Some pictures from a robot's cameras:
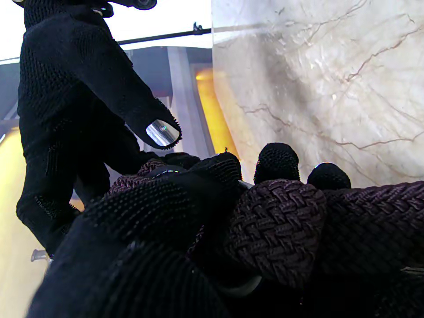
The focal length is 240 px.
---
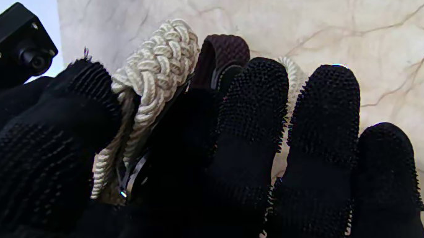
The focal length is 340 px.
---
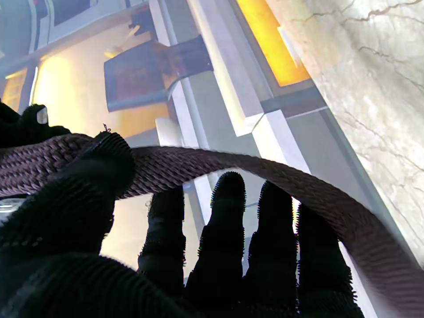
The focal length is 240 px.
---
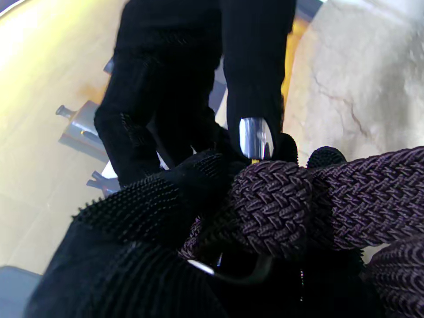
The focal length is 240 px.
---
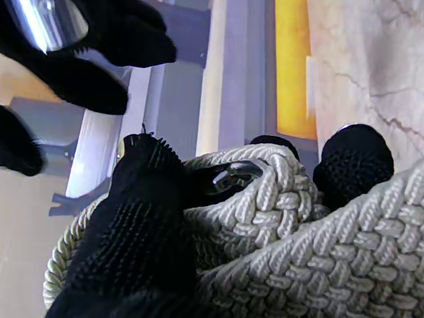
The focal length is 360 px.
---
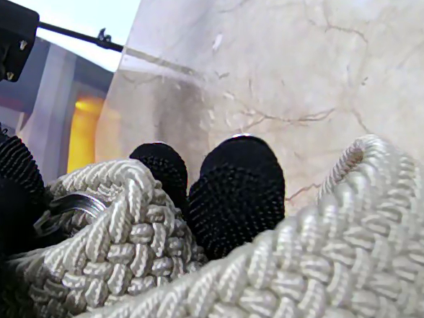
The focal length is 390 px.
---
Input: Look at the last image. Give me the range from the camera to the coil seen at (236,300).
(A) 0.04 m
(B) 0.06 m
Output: (B)
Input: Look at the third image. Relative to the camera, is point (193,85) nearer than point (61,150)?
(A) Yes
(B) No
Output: (B)
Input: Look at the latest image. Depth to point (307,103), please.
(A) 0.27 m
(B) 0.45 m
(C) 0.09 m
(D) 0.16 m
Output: (A)
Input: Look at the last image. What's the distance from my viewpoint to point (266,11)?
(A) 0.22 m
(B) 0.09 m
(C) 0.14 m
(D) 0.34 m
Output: (D)
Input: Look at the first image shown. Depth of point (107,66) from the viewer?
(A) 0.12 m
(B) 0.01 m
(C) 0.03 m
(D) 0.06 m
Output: (A)
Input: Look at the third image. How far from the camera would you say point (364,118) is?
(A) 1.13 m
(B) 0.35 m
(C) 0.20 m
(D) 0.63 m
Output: (B)
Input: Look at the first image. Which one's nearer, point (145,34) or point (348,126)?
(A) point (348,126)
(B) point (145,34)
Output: (A)
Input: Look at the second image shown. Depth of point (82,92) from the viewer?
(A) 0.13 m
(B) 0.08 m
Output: (B)
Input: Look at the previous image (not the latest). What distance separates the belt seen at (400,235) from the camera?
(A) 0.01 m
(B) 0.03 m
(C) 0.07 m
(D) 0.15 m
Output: (C)
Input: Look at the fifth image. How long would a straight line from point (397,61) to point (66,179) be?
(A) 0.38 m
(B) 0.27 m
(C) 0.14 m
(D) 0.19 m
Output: (A)
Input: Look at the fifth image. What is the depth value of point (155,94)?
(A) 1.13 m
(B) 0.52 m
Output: (B)
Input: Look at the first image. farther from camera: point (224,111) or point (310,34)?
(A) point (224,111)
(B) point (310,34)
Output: (A)
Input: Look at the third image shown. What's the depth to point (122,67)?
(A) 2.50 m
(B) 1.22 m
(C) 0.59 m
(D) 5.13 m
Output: (C)
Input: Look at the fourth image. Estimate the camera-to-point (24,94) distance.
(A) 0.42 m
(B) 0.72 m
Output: (A)
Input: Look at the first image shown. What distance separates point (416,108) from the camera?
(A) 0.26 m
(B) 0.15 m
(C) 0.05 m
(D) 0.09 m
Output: (B)
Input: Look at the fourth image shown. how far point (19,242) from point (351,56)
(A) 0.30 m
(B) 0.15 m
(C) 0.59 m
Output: (C)
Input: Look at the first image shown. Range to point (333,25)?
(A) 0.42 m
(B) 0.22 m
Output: (B)
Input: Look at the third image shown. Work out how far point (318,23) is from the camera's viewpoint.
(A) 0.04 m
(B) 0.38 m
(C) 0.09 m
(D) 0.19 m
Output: (B)
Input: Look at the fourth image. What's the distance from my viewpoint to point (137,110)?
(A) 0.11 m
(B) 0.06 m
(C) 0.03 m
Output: (A)
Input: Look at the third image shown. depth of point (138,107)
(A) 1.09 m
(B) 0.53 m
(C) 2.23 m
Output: (B)
